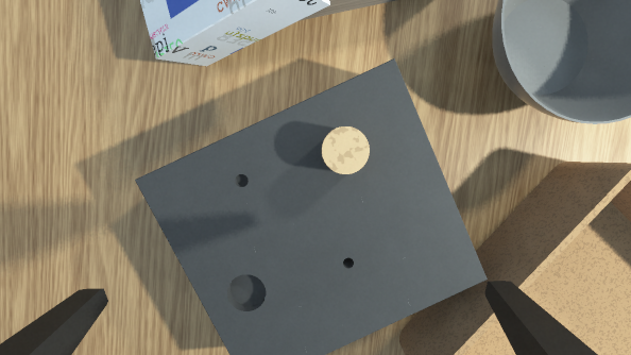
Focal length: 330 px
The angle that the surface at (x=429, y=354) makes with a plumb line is 0 degrees.
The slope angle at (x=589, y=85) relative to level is 57 degrees.
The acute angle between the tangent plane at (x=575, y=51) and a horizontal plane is 0 degrees.
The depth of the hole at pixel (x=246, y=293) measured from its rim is 0.6 cm.
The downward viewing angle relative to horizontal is 86 degrees.
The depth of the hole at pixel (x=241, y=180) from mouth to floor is 0.4 cm.
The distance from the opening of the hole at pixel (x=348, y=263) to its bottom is 1.0 cm.
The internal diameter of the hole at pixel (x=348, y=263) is 0.5 cm.
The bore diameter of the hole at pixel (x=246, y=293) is 1.9 cm.
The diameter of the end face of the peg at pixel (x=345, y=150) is 2.0 cm.
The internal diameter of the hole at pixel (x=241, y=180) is 0.6 cm.
